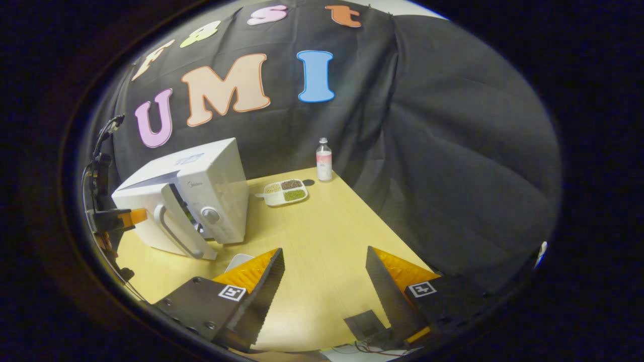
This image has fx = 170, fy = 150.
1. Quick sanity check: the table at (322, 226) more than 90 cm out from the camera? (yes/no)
No.
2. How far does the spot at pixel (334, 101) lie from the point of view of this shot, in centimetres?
65.1 cm.
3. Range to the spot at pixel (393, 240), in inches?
14.3 in.
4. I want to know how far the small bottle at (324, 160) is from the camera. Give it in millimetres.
617 mm.
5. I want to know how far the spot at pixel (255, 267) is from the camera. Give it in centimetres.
10.0 cm.
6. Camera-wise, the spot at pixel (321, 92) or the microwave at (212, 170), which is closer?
The microwave at (212, 170).
